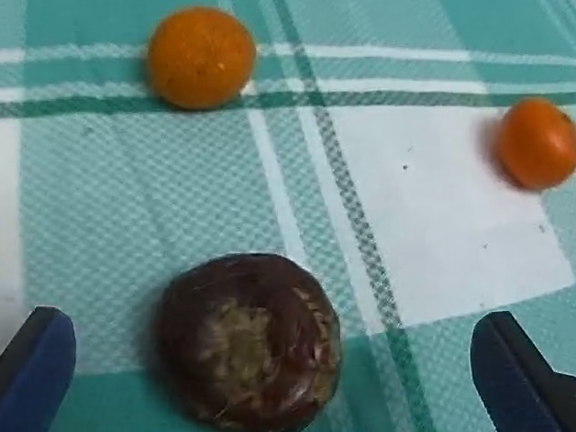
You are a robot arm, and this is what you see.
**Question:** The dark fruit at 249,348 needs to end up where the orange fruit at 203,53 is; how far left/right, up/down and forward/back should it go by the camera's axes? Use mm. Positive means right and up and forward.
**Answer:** -14, 70, 43

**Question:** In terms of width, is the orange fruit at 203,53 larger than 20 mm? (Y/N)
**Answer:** Y

